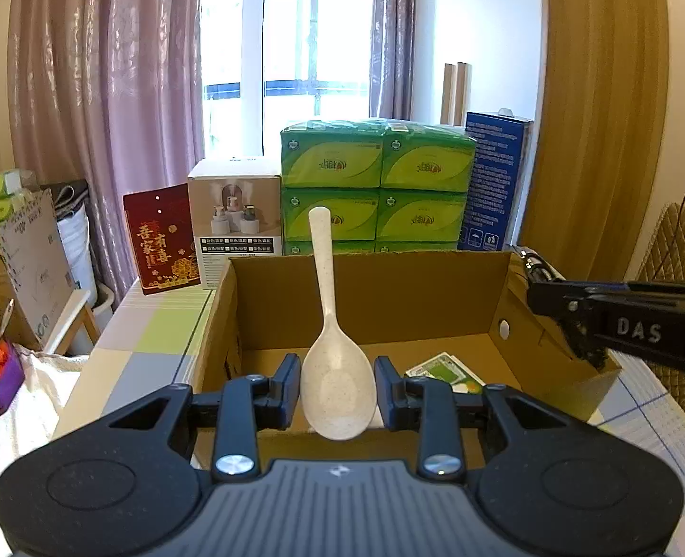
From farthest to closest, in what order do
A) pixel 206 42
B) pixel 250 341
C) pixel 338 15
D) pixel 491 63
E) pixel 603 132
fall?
1. pixel 338 15
2. pixel 206 42
3. pixel 491 63
4. pixel 603 132
5. pixel 250 341

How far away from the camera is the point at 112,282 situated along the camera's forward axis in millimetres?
1388

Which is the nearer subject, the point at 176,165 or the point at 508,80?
the point at 508,80

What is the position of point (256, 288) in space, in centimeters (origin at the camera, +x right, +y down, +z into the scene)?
(-9.1, 1.0, 36.6)

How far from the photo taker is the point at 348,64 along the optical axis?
1.359m

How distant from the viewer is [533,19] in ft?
1.610

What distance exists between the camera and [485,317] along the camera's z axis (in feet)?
1.435

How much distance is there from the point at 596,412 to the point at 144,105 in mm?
1584

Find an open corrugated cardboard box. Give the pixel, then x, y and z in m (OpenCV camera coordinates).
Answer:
[370, 293], at (0.031, 0.017, 0.393)

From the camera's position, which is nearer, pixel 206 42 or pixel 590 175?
pixel 590 175

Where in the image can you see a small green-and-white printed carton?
(443,372)

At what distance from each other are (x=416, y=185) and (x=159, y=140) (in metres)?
1.178

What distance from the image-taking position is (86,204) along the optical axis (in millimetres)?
1149

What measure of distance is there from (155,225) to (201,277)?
0.354 ft

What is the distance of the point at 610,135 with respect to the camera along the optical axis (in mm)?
596

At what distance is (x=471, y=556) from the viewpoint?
37 mm

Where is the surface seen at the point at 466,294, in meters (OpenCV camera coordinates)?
(0.150, 0.020, 0.412)

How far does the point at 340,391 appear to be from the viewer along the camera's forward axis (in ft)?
0.485

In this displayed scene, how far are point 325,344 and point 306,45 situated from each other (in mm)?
1551
